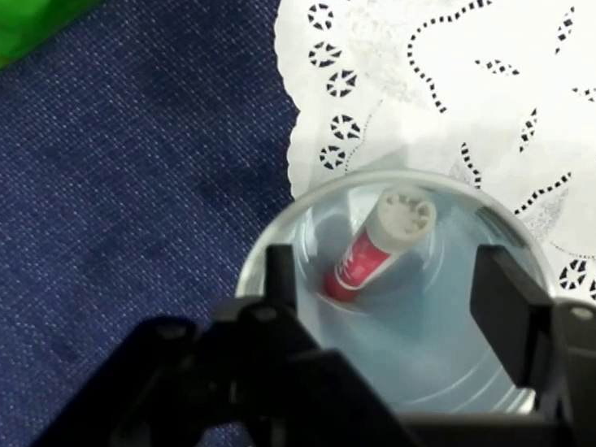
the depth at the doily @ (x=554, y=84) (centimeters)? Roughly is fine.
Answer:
28 cm
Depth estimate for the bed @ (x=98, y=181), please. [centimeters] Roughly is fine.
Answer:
29 cm
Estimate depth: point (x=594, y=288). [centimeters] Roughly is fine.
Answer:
30 cm
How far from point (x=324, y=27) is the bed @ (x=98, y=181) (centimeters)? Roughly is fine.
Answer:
13 cm
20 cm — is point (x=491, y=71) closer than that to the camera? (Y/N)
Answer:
N
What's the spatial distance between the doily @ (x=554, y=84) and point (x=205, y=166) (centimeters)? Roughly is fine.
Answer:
17 cm
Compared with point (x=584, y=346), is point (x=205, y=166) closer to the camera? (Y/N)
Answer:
N
